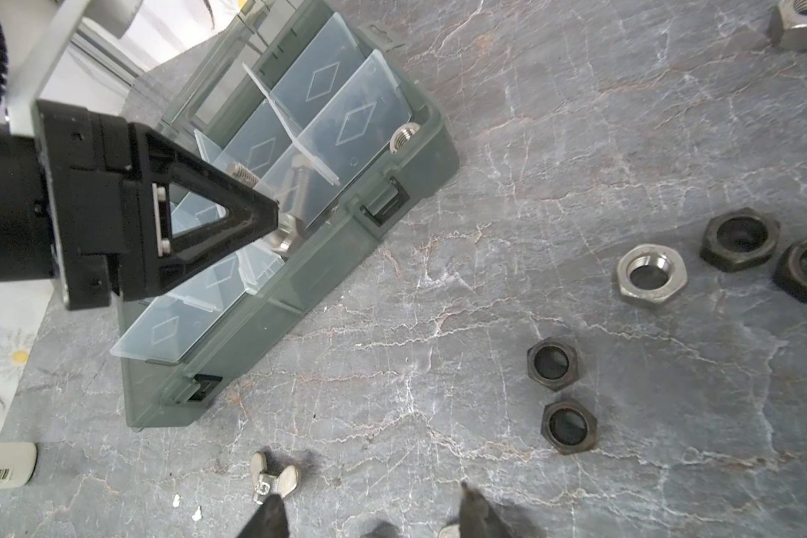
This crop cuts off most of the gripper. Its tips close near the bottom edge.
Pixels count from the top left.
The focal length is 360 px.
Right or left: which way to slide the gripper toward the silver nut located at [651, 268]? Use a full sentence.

Compared with the jaws, the silver nut located at [651, 268] is off to the right.

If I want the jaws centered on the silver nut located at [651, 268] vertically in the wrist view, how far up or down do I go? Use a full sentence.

Aligning the fingers with the silver nut located at [651, 268], as seen in the wrist camera, takes a vertical move of 3.0 cm up.

